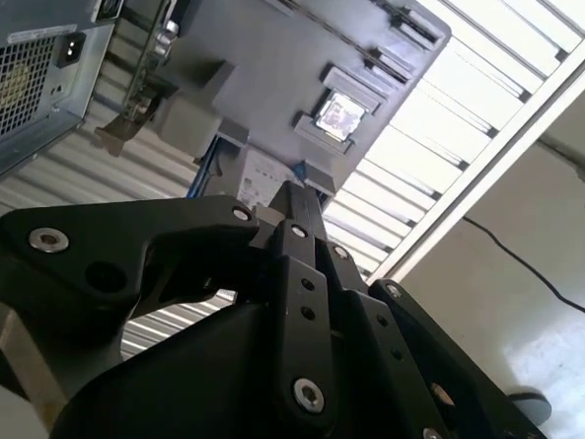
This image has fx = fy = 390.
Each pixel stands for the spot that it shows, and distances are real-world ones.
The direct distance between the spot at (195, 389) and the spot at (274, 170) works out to 11.5 inches.
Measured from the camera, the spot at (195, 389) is 2.5 inches away.
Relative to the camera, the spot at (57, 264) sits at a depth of 2.6 inches.
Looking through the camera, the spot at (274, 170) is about 13.6 inches away.
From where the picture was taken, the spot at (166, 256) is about 3.6 inches away.
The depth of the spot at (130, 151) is 14.7 inches.
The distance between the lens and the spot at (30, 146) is 11.0 inches.
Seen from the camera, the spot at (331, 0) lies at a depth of 11.8 inches.
